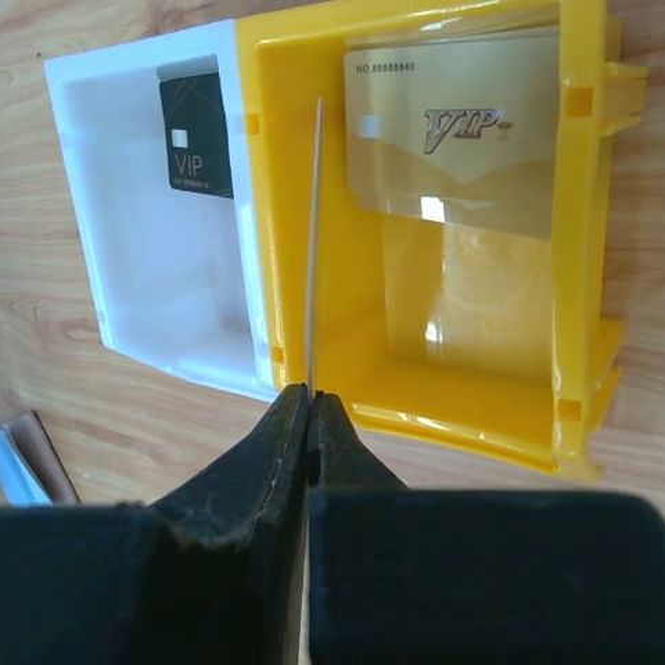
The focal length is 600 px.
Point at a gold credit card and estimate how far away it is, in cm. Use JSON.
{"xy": [449, 100], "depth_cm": 21.3}
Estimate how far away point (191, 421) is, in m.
0.430
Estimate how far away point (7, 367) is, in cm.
57.9
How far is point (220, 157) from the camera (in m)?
0.290
